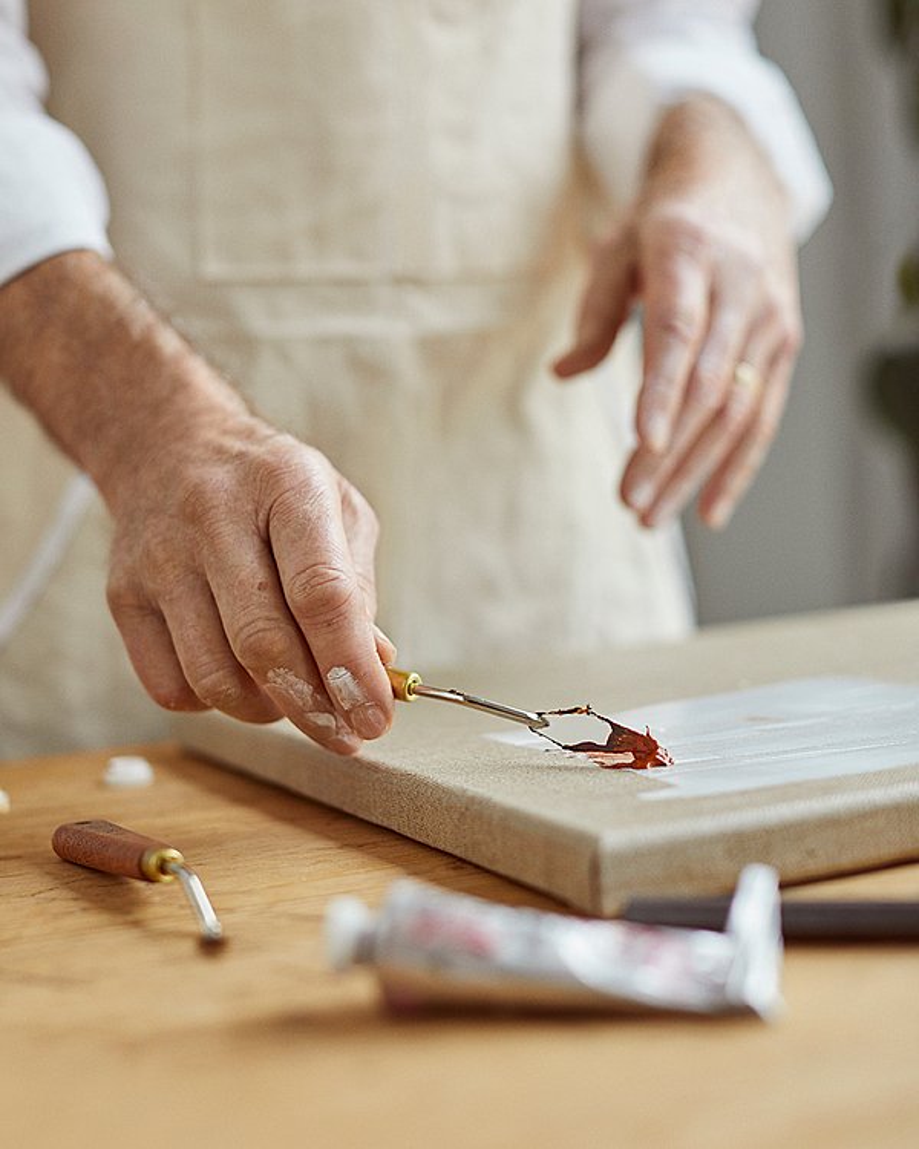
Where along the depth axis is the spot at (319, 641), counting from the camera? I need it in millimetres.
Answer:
761 mm
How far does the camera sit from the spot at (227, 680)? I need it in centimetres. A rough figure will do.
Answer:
80 cm
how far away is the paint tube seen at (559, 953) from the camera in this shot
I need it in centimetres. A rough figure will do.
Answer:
60 cm
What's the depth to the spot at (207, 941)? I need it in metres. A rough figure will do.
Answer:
0.68 m
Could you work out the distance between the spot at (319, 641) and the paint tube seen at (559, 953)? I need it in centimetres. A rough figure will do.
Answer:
19 cm
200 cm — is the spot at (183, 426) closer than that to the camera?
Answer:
Yes
